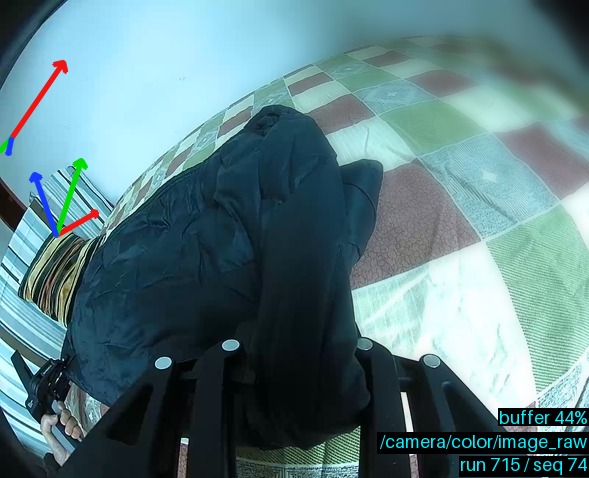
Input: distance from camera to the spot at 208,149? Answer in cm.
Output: Its depth is about 44.4 cm.
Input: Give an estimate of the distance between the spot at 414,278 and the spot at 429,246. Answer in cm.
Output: About 2.5 cm apart.
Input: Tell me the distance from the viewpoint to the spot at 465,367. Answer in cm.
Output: The spot at 465,367 sits about 8.1 cm away.
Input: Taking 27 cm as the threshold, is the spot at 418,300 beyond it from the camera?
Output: no
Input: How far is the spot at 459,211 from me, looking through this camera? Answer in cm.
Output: The camera is 13.1 cm from the spot at 459,211.
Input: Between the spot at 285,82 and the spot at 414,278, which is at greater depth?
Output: The spot at 285,82 lies farther out.
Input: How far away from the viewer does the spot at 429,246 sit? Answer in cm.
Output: Estimated at 13.0 cm.
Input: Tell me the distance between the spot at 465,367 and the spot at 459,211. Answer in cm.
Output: They're about 10.5 cm apart.
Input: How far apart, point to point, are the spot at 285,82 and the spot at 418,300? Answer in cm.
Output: ~60.9 cm
